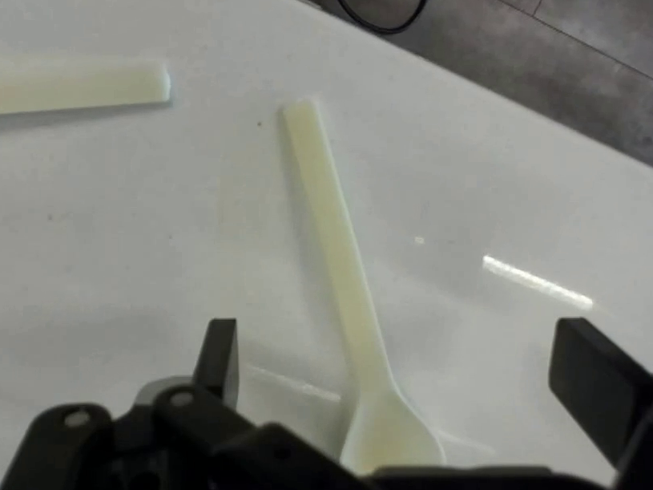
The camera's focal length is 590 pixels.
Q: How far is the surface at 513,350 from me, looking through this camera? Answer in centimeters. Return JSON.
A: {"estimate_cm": 20.5}
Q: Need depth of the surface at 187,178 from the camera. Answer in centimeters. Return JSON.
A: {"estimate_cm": 17.4}
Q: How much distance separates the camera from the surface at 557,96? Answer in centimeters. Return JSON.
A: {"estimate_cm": 108.9}
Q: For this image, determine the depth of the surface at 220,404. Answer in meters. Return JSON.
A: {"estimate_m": 0.111}
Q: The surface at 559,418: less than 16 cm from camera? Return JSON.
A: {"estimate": false}
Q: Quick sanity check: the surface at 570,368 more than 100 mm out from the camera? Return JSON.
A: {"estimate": true}
